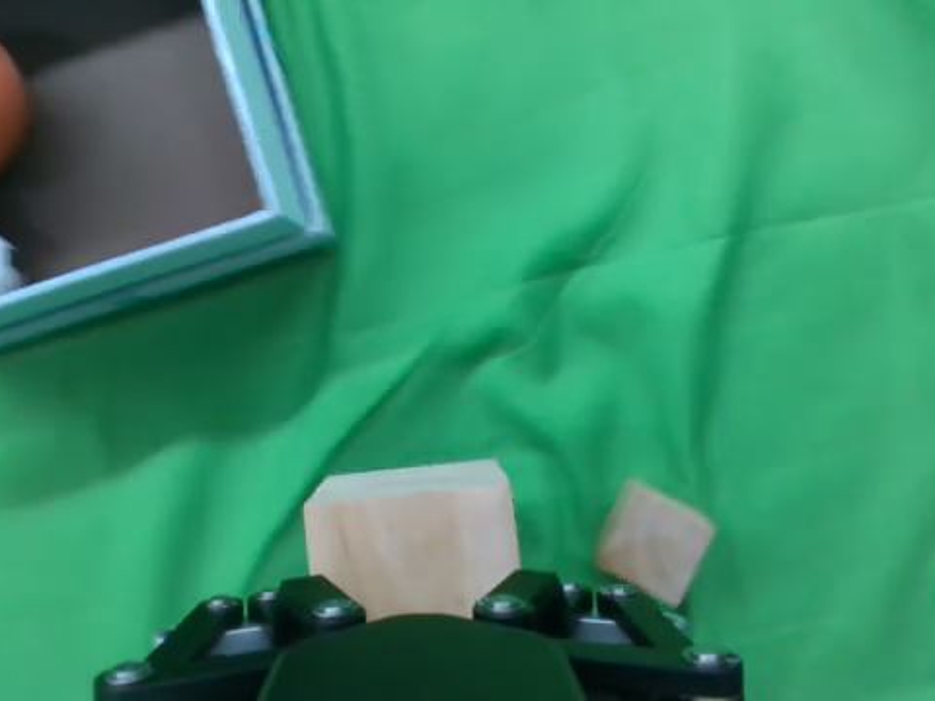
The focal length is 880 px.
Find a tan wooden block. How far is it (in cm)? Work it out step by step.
Location: (655, 534)
Endpoints: (608, 519), (698, 564)
Apparent size = √((698 - 608)² + (564 - 519)²) = 101 px
Physical size ≈ 3.4 cm
Depth = focal length × physical size / apparent size = 880 × 3.4 / 101 = 29.6 cm
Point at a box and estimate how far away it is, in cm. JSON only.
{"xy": [158, 195], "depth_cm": 33.6}
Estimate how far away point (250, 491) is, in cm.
33.8
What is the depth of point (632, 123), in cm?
33.6
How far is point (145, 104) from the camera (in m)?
0.34
